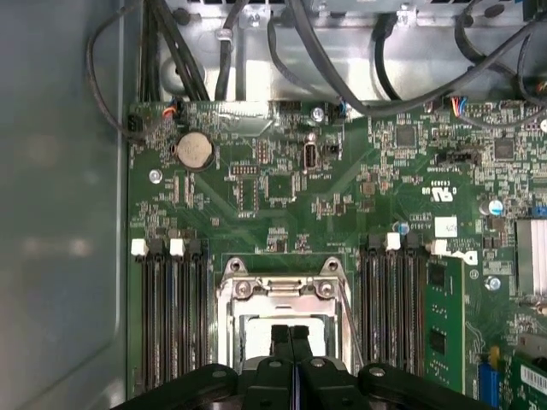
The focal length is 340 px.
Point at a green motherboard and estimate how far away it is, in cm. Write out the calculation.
Position in the image: (284, 185)
Edges: (130, 246), (535, 259)
Apparent size = √((535 - 130)² + (259 - 246)²) = 405 px
Physical size ≈ 21.9 cm
Distance from the camera = focal length × physical size / apparent size = 340 × 21.9 / 405 = 18.4 cm
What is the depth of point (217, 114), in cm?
19.9
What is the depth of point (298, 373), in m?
0.114
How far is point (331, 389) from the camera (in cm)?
9.4
